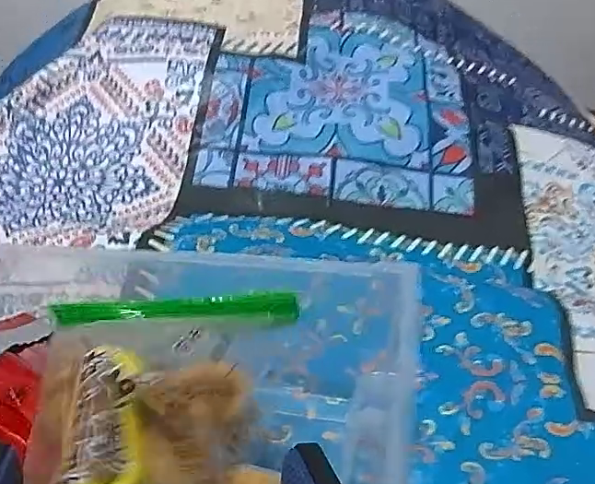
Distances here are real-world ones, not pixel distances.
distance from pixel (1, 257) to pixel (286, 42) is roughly 11.9 inches
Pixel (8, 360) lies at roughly 6.1 inches from the camera.
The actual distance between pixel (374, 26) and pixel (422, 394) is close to 12.9 inches.
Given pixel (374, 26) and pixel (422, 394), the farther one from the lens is pixel (374, 26).
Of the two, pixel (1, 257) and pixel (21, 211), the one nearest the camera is pixel (1, 257).
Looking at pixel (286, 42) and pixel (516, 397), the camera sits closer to pixel (516, 397).
